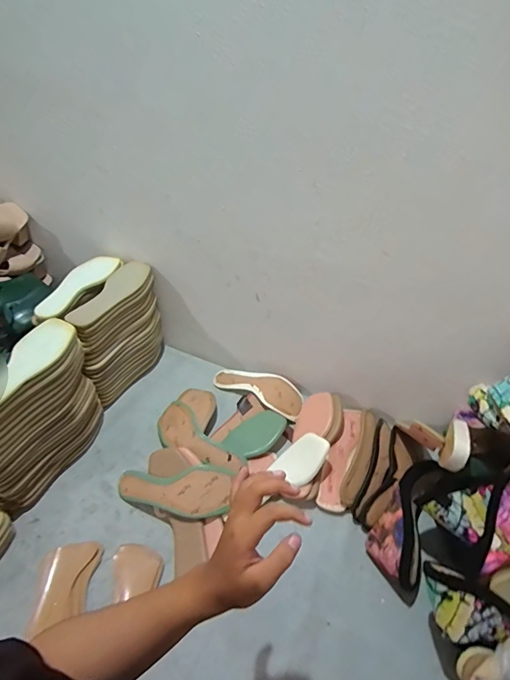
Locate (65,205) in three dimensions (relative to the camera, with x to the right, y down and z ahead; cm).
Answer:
(-47.2, -33.5, 96.7)

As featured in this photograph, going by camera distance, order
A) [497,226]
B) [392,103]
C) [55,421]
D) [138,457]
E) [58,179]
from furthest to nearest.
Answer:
1. [58,179]
2. [138,457]
3. [55,421]
4. [497,226]
5. [392,103]

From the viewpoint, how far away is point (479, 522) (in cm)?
59.9

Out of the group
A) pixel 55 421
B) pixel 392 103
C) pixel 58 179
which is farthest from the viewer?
pixel 58 179

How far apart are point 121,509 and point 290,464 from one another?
32.1 centimetres

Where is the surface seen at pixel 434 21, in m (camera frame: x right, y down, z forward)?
(0.209, -0.373, 0.455)

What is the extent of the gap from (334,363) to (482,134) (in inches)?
17.50

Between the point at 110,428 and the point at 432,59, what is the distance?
0.82 meters

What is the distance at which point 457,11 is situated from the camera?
0.45 meters

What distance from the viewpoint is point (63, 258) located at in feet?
3.53

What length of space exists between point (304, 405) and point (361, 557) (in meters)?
0.32

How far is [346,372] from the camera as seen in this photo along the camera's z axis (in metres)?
0.81

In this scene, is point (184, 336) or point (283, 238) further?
point (184, 336)

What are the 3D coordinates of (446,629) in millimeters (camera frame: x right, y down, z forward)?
(249, 375, 504)

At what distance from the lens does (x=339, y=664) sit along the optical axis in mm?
547

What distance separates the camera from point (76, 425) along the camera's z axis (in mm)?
740

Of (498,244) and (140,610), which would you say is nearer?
(140,610)

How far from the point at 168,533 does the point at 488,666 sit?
1.577ft

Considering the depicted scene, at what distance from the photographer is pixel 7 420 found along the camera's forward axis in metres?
0.59

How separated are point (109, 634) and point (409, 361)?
633mm

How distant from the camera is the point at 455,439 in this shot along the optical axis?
1.944 ft

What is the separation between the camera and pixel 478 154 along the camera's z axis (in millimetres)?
535

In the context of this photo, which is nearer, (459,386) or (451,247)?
(451,247)
